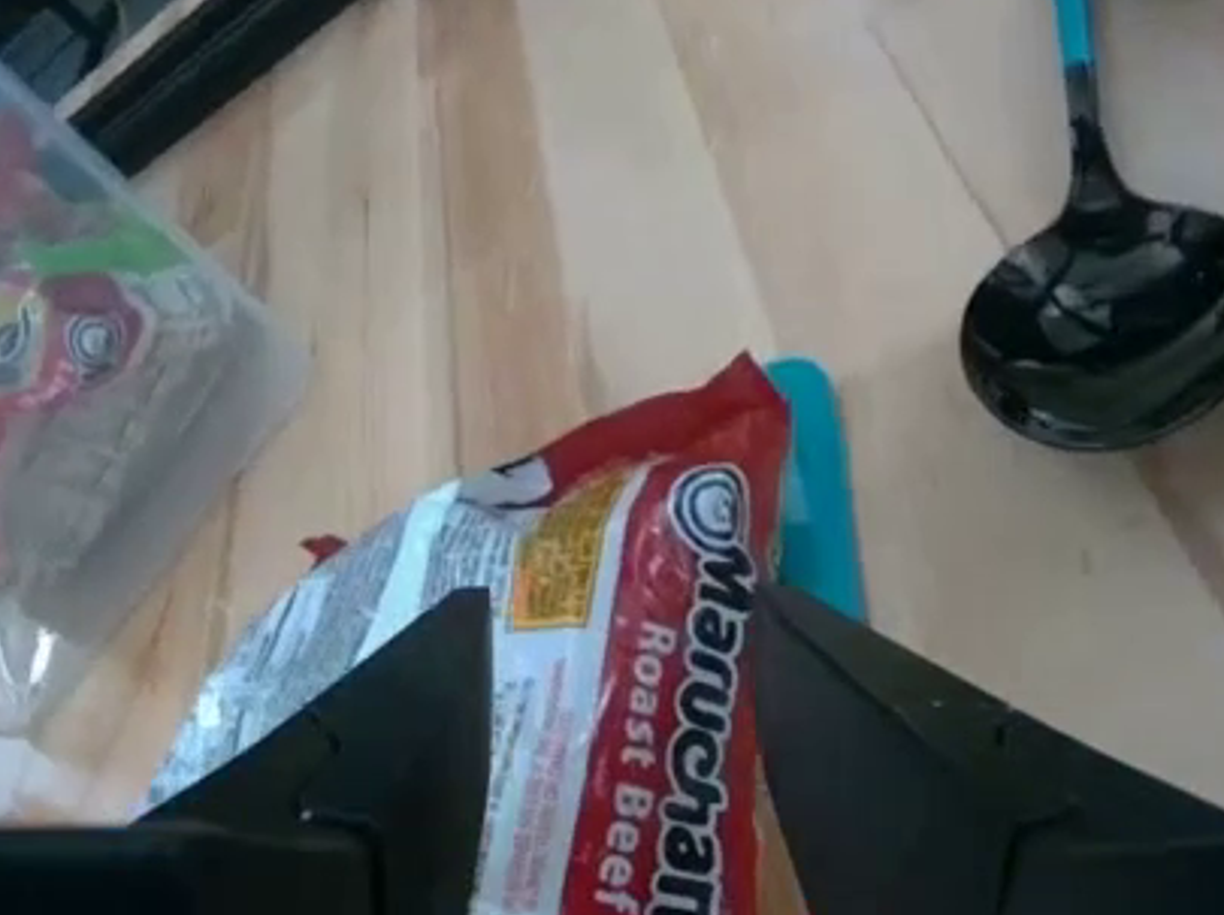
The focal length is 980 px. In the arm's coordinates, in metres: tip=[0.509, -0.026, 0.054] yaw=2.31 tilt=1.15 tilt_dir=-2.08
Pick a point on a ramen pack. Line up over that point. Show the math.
Ramen pack: at (584, 711)
Spot straight below the gripper: (838, 791)
Gap right in the picture: about -0.019 m
Gap up in the picture: about 0.003 m
Picture right, in the arm's axes = (cos(yaw), sin(yaw)) = (cos(2.31), sin(2.31)) = (-0.674, 0.739)
Picture up, in the arm's axes = (-sin(yaw), cos(yaw)) = (-0.739, -0.674)
Move = gap right * picture right + gap up * picture up = -0.019 * (-0.674, 0.739) + 0.003 * (-0.739, -0.674) = (0.011, -0.016) m
New position = tip + move = (0.509, -0.026) + (0.011, -0.016) = (0.520, -0.042) m
Distance to move = sqrt(0.011^2 + (-0.016)^2) = 0.019 m
Already lined up (within 0.02 m)? 0.019 < 0.02, so yes
